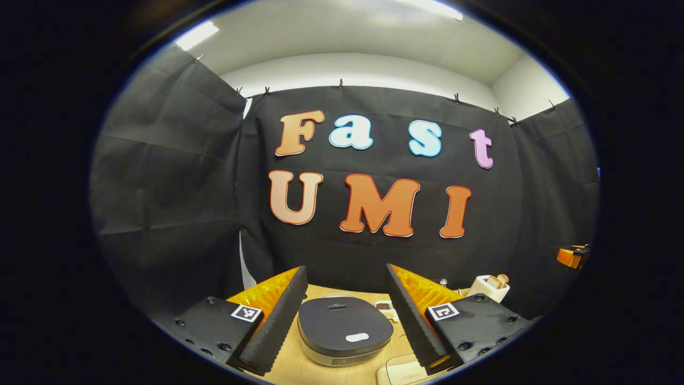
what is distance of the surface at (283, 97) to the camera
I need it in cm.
93.4 centimetres
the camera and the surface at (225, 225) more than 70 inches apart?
No
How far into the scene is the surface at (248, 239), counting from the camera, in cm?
100.0 centimetres
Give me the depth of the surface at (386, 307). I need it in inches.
24.0 inches
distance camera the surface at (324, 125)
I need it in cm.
88.5 centimetres
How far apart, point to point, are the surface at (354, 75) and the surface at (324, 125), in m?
0.509 metres
